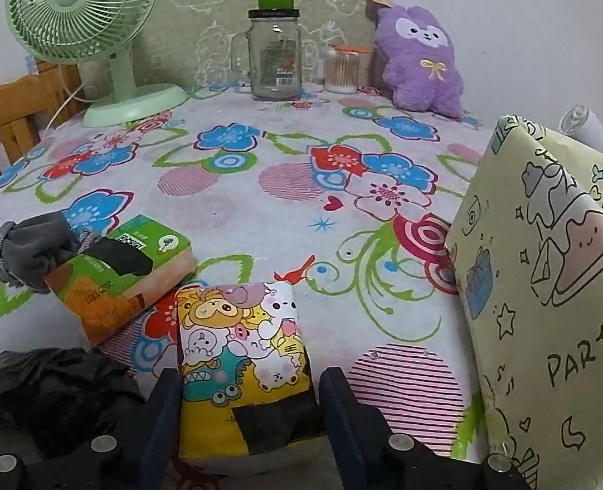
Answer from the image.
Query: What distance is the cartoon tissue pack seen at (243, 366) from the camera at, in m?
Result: 0.114 m
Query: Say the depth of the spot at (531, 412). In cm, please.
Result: 8.7 cm
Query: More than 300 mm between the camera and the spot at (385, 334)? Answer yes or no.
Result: no
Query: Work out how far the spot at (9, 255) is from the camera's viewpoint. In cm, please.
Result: 15.0 cm
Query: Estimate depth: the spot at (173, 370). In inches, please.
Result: 4.1 in
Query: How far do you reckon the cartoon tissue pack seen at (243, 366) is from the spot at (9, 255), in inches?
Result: 6.4 in
